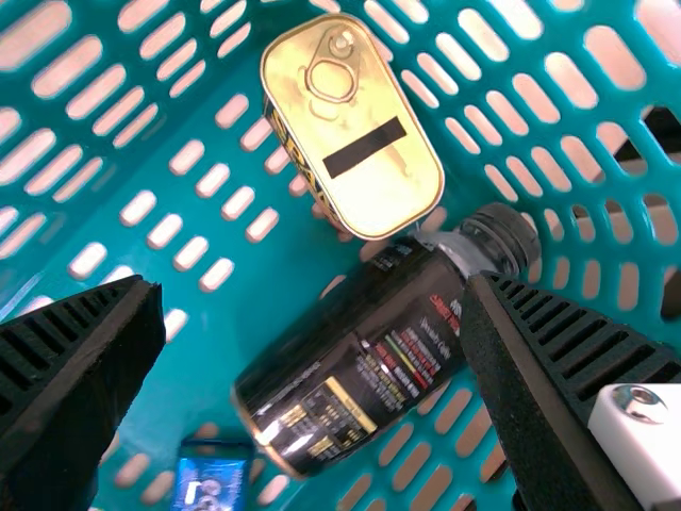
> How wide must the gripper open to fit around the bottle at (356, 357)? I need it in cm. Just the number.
6.8
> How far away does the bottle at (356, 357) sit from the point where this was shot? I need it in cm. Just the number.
18.1
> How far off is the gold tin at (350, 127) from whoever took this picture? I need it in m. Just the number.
0.192
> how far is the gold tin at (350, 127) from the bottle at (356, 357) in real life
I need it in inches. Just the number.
4.1
